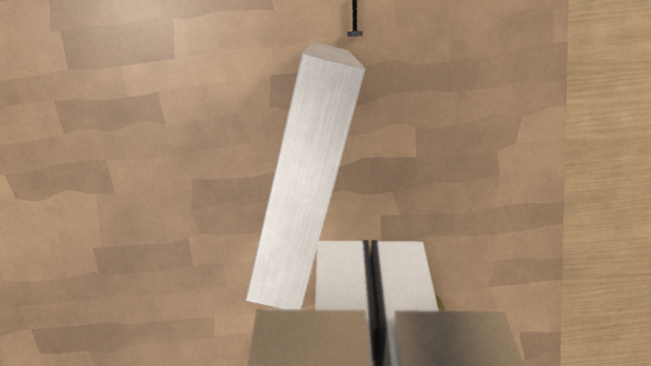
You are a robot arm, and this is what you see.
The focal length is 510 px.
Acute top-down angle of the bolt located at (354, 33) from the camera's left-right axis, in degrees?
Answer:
89
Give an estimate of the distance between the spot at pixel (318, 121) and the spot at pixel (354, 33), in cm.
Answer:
22
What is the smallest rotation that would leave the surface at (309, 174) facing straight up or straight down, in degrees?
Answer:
0
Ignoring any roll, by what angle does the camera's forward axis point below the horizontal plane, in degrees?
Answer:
73
